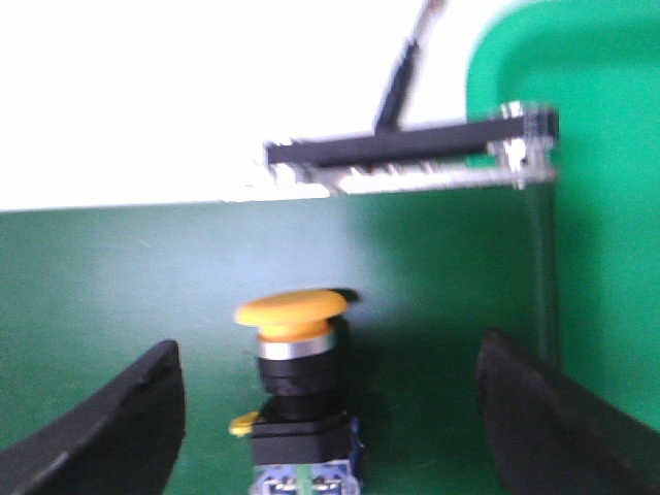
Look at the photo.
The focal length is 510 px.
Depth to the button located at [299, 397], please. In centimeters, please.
That's 17.0 cm.
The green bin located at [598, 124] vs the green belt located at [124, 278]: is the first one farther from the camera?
Yes
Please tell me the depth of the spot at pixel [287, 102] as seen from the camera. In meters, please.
I'd estimate 0.264 m.
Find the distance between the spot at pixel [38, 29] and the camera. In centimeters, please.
The camera is 28.0 cm from the spot at pixel [38, 29].
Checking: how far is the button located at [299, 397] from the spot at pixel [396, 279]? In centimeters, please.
Approximately 5.4 cm.
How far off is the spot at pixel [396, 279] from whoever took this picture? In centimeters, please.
18.8 cm, roughly.
